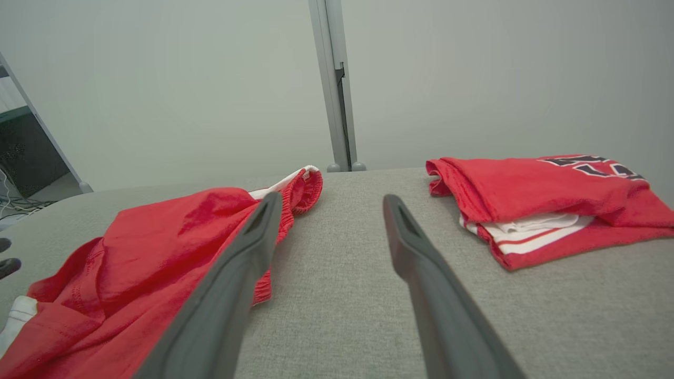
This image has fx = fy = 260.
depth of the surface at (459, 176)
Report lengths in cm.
roughly 29.0 cm
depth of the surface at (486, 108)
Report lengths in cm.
roughly 58.2 cm
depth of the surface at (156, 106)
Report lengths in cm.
roughly 71.2 cm
